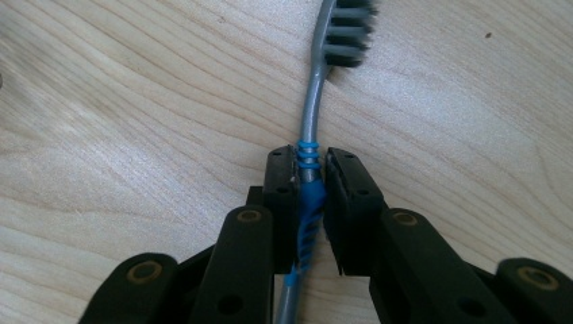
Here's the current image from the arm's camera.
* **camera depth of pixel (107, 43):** 4.1 inches
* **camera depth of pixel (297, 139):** 4.2 inches
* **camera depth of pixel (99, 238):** 4.5 inches
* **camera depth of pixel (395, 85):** 4.2 inches
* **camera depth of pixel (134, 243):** 4.5 inches
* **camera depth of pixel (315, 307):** 4.6 inches
